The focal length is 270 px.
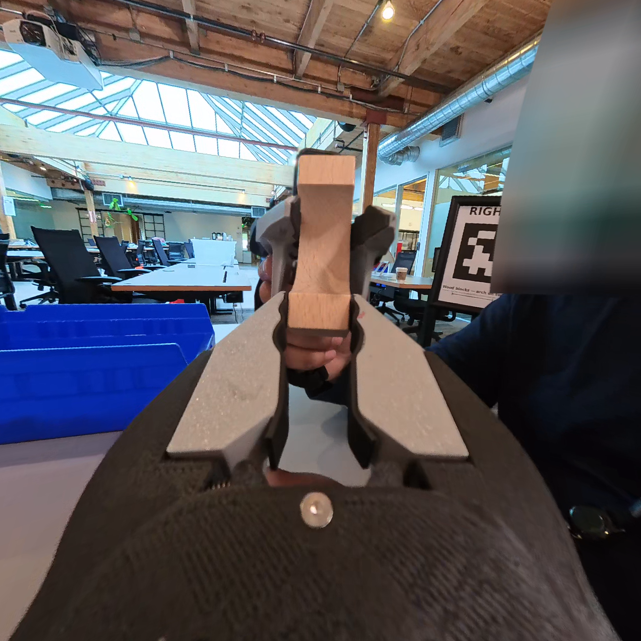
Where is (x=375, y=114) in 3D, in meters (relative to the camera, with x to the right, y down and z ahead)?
(0.836, -3.159, 4.158)

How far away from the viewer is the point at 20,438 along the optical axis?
0.880ft

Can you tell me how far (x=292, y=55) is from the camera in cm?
351.1

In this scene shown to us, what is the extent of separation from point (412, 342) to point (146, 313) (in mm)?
474

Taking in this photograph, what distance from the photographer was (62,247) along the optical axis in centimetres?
182.3

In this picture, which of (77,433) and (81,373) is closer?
(81,373)

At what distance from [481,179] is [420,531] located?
5.609 metres

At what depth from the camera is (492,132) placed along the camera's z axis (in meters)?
3.580

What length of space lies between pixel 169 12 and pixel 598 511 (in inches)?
170.21

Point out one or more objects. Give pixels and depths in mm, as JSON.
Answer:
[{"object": "arch", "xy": [323, 242], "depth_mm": 147}]

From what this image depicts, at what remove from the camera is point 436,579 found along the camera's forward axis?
0.042 m

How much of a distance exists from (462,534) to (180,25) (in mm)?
4764

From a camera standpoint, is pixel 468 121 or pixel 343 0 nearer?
pixel 343 0

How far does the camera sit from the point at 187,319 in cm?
46.4

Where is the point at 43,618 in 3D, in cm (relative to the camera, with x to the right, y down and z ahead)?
(-4.2, 4.5, 4.1)

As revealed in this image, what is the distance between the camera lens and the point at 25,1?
278.9 centimetres

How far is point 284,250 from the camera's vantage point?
14.7cm

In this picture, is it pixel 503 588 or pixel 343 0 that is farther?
pixel 343 0
